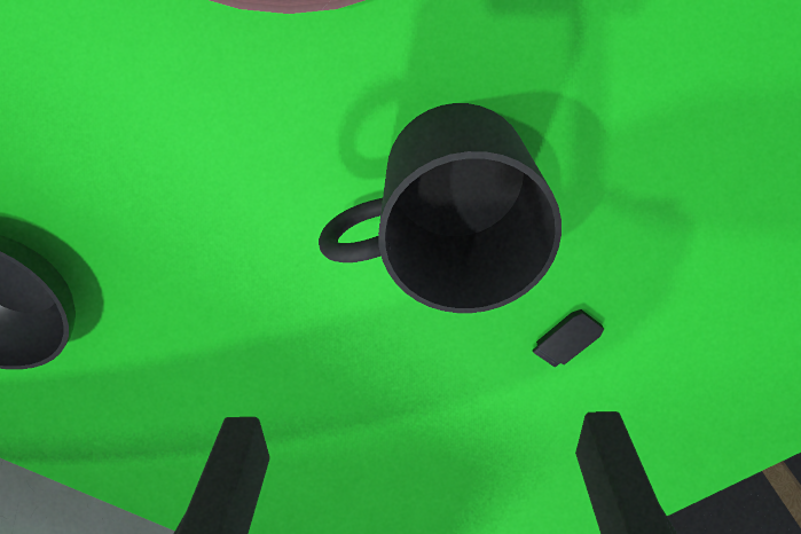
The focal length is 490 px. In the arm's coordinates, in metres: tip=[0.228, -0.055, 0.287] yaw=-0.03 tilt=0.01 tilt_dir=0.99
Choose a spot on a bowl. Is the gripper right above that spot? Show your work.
Bowl: at (0, 301)
Going straight down, the gripper lands at: (417, 167)
Gap right in the image ≈ -0.278 m
Gap up in the image ≈ -0.090 m
Image right, in the arm's axes = (cos(yaw), sin(yaw)) = (cos(-0.03), sin(-0.03)) = (1.000, -0.030)
Image up, in the arm's axes = (-sin(yaw), cos(yaw)) = (0.030, 1.000)
Move = gap right × image right + gap up × image up = -0.278 × (1.000, -0.030) + (-0.090) × (0.030, 1.000) = (-0.281, -0.082) m
Goal = tip + move = (0.228, -0.055) + (-0.281, -0.082) = (-0.053, -0.137) m
Distance to move = √((-0.281)² + (-0.082)²) = 0.293 m
Lined up (within 0.02 m)? 0.293 ≥ 0.02, so no
